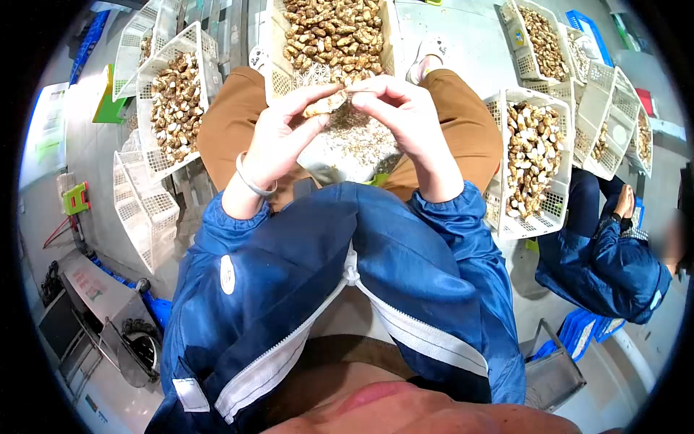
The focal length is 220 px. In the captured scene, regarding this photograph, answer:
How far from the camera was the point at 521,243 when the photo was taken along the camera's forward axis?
38.08 inches

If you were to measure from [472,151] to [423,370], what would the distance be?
42.7cm

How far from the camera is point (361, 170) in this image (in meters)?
0.845

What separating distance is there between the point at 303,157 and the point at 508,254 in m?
1.111

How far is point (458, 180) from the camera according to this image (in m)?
0.273

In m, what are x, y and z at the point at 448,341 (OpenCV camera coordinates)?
(0.048, 0.066, 0.099)

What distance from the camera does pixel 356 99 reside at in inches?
8.97

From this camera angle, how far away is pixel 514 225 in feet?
2.096

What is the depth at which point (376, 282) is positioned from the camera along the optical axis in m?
0.148

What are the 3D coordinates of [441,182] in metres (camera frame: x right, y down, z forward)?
(0.104, -0.045, 0.265)

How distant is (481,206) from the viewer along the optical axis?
277mm

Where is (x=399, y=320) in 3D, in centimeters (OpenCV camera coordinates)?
(2.2, 5.5, 10.9)

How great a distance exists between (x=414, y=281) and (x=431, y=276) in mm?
19

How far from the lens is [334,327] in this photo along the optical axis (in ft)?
0.489

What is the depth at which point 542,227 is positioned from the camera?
1.974 ft

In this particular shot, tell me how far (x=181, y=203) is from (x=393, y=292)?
3.010ft
